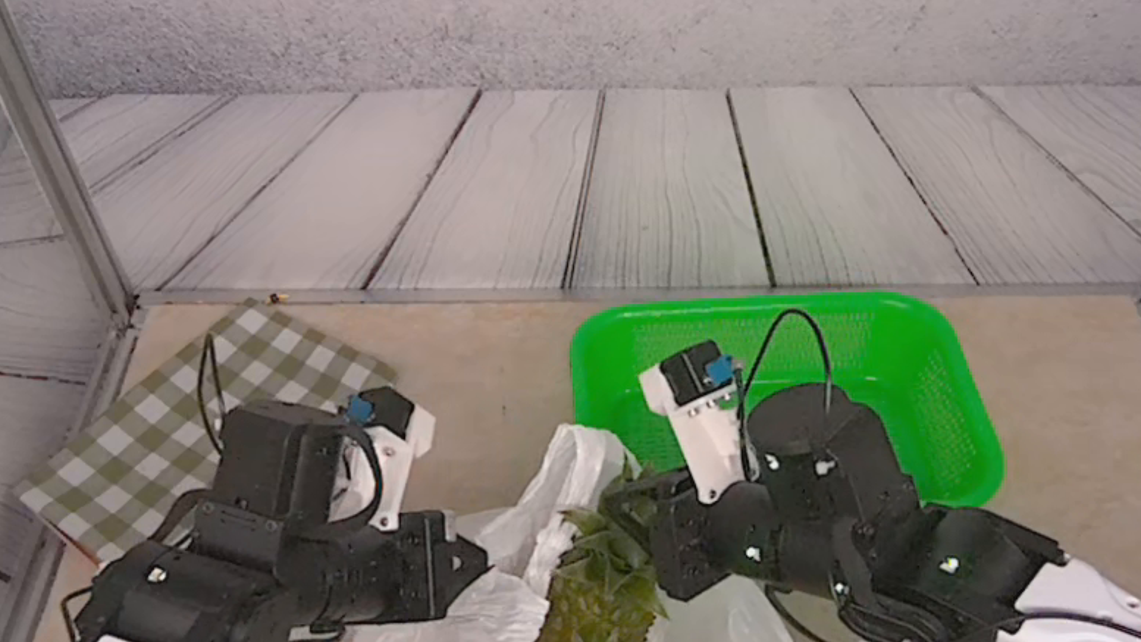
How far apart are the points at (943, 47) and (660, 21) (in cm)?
27.1
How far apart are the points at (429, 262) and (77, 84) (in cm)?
39.2
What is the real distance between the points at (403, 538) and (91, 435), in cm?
57.4
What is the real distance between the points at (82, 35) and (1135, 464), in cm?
108.3
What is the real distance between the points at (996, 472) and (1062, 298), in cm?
37.4
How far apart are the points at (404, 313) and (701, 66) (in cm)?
42.3
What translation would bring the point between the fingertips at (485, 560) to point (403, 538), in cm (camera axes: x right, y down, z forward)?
-4.2, -2.8, -9.0
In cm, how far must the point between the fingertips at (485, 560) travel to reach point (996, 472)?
48.1
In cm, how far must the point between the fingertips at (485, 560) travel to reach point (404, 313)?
53.0
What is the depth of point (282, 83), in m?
1.076
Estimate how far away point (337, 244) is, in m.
1.227
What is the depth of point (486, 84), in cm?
107.9
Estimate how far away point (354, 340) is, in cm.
121.3
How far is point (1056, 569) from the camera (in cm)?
54.1
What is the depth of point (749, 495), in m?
0.657
